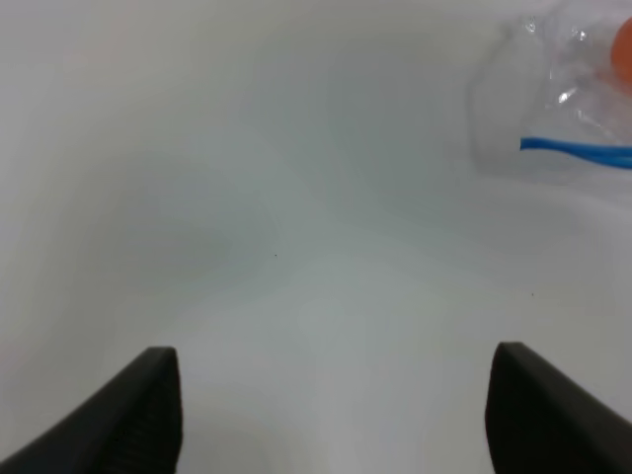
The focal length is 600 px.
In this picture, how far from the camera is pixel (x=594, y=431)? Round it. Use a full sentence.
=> The range from the camera to pixel (x=594, y=431) is 8 cm.
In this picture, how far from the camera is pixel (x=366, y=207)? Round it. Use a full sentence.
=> The range from the camera to pixel (x=366, y=207) is 32 cm.
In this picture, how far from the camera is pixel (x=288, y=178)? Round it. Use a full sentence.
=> The range from the camera to pixel (x=288, y=178) is 33 cm.
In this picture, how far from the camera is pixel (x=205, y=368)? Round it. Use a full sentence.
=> The range from the camera to pixel (x=205, y=368) is 27 cm.
